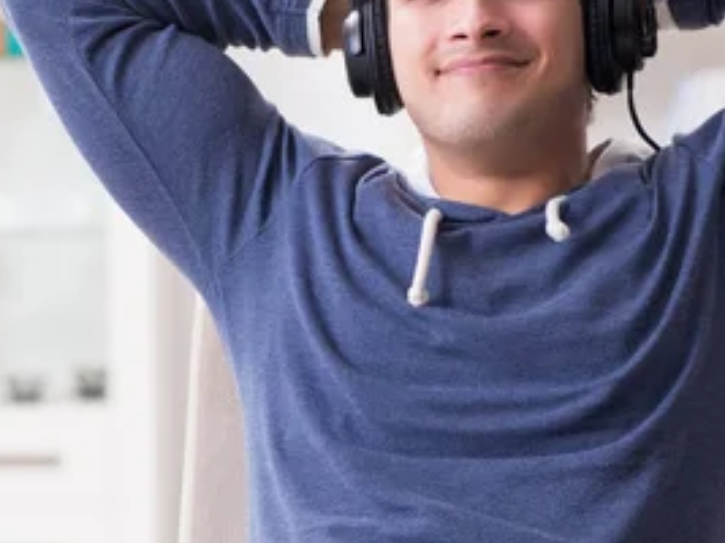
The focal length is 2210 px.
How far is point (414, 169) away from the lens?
1.96 m

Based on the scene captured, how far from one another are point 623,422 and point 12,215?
3.29 m

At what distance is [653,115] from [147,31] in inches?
113

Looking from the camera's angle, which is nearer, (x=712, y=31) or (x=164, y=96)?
(x=164, y=96)

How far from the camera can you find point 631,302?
175cm

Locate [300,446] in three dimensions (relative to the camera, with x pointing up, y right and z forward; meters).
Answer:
(-0.14, -0.05, 1.78)

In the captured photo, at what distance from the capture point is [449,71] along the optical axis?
1.87 m

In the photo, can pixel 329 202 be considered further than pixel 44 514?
No

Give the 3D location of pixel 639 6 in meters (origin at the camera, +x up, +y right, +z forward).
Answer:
(0.23, 0.24, 1.89)

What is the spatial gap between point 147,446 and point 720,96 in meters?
1.38

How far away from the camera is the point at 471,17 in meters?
1.85

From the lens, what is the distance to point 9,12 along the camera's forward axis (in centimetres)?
202

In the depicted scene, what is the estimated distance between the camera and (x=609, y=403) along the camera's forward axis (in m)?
1.72

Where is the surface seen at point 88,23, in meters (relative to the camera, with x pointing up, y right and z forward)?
(0.22, -0.24, 1.96)

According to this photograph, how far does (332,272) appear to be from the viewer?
1819 millimetres

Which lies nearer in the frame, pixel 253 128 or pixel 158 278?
pixel 253 128

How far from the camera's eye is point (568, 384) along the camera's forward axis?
1.73 m

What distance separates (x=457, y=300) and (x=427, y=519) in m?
0.19

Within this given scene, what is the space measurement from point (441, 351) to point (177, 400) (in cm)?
306

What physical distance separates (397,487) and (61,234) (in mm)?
3215

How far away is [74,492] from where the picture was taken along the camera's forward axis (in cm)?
463
